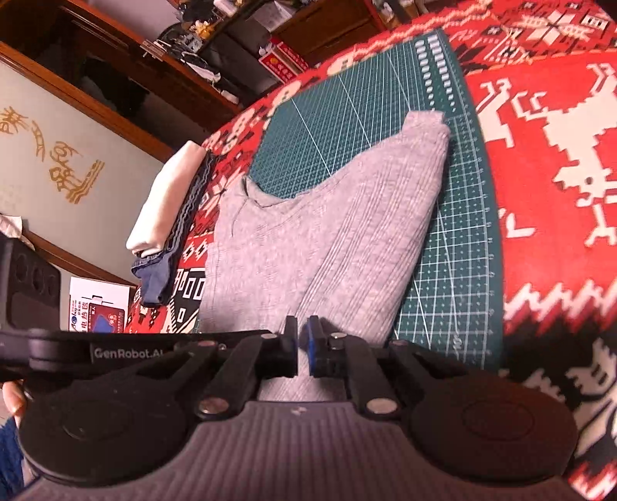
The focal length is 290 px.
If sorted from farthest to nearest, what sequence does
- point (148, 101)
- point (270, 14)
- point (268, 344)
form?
point (148, 101) → point (270, 14) → point (268, 344)

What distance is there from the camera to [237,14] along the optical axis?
43.67 inches

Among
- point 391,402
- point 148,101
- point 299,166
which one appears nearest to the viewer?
point 391,402

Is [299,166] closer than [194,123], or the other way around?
[299,166]

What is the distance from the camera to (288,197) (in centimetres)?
29.7

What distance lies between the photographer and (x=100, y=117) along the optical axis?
111.2 centimetres

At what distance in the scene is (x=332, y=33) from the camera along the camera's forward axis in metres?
1.085

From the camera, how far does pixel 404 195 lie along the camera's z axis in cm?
16.5

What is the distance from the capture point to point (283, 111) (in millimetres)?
418

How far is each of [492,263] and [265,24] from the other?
1.612 meters

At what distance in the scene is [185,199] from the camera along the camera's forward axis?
48.2cm

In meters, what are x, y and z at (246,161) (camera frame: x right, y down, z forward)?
(-0.081, -0.144, 0.430)

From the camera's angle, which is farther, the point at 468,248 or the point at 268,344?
the point at 468,248

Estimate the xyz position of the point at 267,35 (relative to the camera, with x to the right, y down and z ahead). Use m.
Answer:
(-0.183, -1.336, 1.381)

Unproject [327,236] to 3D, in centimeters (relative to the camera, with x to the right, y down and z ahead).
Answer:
(2.0, -1.2, 19.8)

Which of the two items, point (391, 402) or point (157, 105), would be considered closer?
point (391, 402)

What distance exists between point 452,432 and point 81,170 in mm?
1596

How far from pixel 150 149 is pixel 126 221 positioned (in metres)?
0.415

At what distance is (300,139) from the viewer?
0.337m

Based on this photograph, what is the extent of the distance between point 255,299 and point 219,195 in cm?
26.4

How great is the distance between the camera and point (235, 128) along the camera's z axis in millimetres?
562

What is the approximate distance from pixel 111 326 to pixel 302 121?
1222 millimetres

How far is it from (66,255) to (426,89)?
148.8 centimetres
